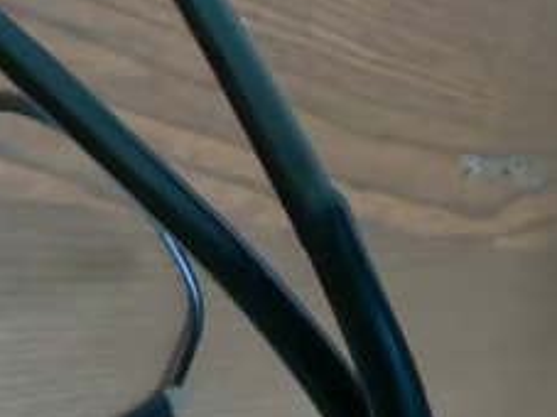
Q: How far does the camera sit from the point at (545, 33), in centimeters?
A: approximately 47.6 cm
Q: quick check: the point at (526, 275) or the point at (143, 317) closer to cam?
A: the point at (143, 317)
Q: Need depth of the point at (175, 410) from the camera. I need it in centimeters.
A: approximately 33.5 cm
